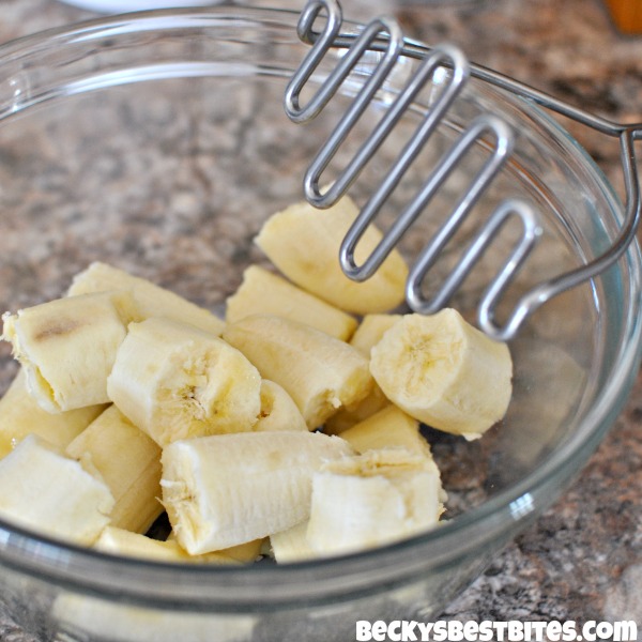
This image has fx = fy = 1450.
- How long would the banana chunk at (242,484) be if I held it up to a ruler? Roughly is fine.
- about 5cm
- narrower than 6cm, the banana chunk at (242,484)? (Y/N)
- Y
- what is distance of the banana chunk at (242,484) to the camera
Roughly is fine.
- about 36cm
